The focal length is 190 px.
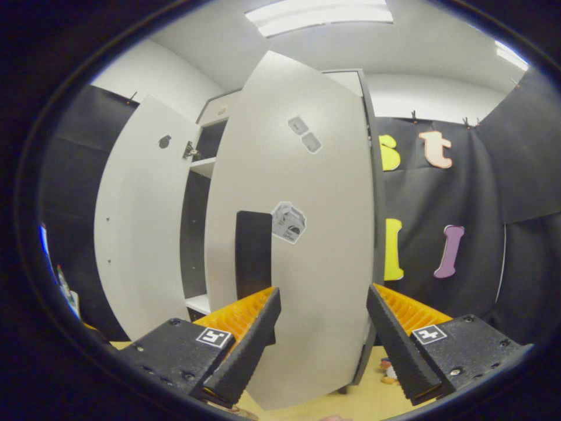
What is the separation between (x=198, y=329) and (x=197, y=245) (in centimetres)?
52.5

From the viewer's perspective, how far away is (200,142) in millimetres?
522

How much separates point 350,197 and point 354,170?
5.6 cm

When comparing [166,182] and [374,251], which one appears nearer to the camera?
[374,251]

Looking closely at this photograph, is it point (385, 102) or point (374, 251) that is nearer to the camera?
point (374, 251)

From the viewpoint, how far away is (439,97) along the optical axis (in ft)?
2.326

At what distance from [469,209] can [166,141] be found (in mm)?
1198

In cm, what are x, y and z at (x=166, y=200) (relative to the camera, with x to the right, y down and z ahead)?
(-30.5, -3.2, 43.0)

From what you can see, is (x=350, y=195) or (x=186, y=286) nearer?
(x=350, y=195)

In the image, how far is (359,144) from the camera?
304 millimetres

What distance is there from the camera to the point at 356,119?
31.3 centimetres

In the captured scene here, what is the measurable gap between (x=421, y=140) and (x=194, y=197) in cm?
107.4

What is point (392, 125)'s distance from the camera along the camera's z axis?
81.4 cm

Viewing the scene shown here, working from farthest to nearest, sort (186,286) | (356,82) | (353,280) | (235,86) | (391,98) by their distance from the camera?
(235,86), (391,98), (186,286), (356,82), (353,280)

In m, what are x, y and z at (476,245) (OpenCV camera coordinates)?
(0.889, 0.186, 0.485)

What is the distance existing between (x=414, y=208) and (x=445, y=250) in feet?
0.902

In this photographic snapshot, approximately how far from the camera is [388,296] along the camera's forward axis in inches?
4.19

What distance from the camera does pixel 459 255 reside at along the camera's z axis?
1.741 feet

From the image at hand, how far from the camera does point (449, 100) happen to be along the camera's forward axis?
0.666 meters

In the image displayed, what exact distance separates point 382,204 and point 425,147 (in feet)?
2.503

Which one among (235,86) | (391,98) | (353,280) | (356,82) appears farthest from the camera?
(235,86)

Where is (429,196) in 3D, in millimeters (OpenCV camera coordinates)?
(658, -80, 637)

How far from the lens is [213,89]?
5.352ft
